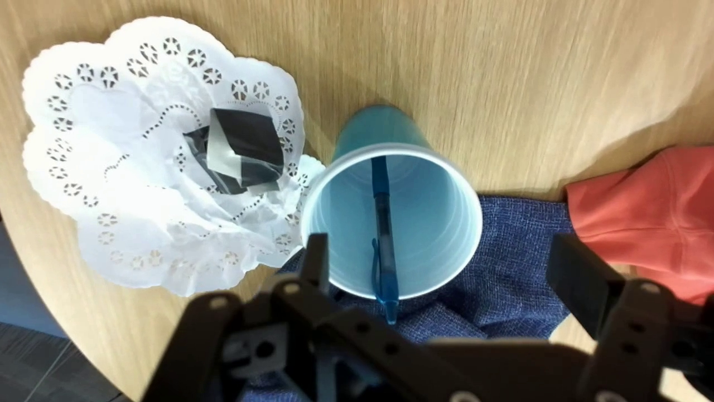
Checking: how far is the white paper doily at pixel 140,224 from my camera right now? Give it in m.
0.324

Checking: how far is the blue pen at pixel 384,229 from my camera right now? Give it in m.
0.260

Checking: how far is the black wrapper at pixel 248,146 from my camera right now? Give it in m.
0.280

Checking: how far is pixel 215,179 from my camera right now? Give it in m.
0.309

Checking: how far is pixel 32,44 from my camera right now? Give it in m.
0.270

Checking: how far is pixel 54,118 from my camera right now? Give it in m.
0.280

